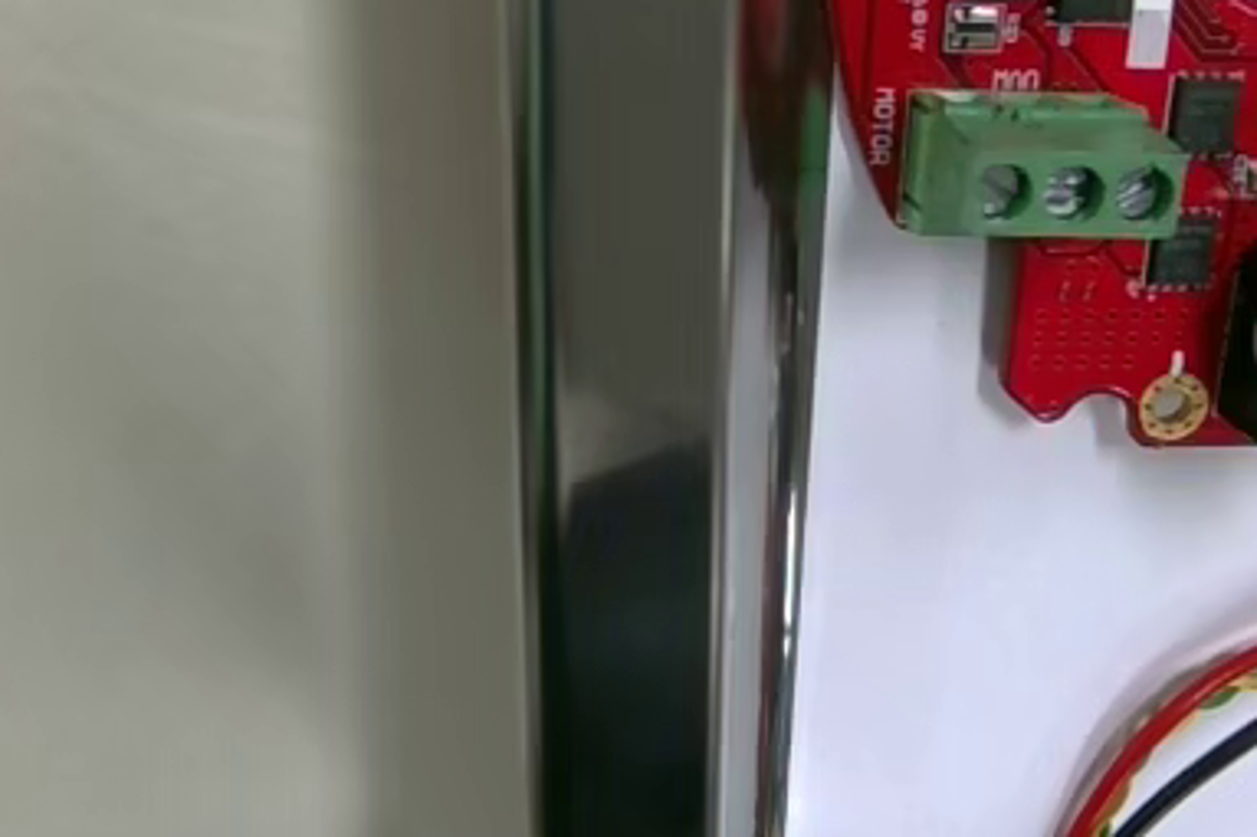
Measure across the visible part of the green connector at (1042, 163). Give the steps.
Actual span ~ 1.2 cm
Opposite edges: (1042, 93), (1042, 237)
Span in the image = 237 - 93 = 144 px
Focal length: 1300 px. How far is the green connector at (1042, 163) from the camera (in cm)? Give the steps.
Distance = focal length * actual span / span in the image = 1300 * 1.2 / 144 = 10.8 cm
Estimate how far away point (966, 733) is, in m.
0.135
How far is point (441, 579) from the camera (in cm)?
11.2
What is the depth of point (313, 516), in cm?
10.8
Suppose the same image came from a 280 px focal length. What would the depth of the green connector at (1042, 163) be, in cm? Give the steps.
Distance = focal length * actual span / span in the image = 280 * 1.2 / 144 = 2.3 cm
